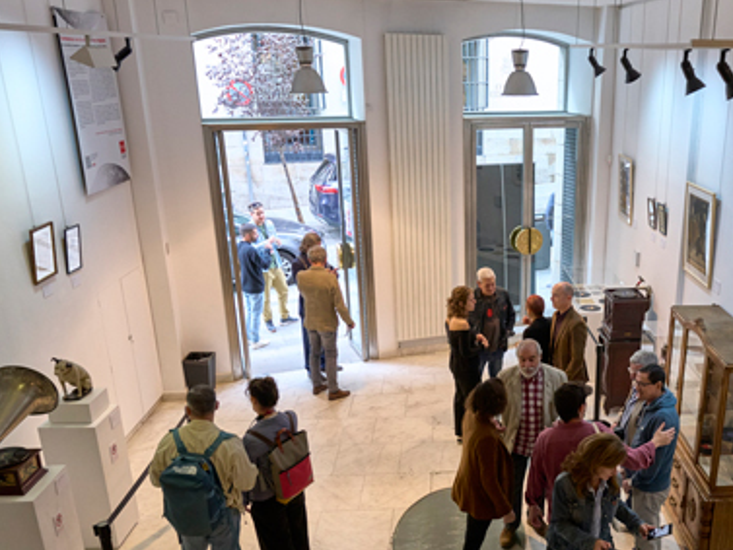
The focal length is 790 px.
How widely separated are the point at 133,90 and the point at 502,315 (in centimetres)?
425

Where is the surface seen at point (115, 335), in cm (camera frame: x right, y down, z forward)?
(-222, 58, 778)

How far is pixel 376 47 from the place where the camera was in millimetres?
8917

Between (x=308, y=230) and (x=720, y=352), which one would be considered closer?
(x=720, y=352)

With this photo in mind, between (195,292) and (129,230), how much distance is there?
1.03 meters

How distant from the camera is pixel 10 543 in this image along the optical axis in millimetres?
5026

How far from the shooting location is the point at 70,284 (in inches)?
276

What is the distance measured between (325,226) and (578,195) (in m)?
3.21

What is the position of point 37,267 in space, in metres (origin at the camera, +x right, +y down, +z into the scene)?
(-2.33, -0.02, 6.40)

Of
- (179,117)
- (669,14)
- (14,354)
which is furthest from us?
(179,117)

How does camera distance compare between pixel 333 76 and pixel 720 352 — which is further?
pixel 333 76

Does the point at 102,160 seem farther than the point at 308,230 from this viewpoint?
No

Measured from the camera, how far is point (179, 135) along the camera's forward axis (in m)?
8.76

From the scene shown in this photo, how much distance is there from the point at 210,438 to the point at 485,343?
9.61 feet

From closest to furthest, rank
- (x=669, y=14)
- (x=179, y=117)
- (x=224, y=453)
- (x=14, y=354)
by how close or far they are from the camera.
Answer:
(x=224, y=453)
(x=14, y=354)
(x=669, y=14)
(x=179, y=117)

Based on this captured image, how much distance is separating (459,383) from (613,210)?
3752 millimetres

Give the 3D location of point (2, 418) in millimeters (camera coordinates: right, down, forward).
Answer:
(-2229, 933, 5445)

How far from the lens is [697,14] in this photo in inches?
263

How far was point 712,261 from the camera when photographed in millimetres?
6198

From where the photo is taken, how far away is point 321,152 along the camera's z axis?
9.33 metres

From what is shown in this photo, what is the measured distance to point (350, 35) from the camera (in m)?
8.88

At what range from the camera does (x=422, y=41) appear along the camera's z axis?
8.92 m

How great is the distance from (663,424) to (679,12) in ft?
14.7
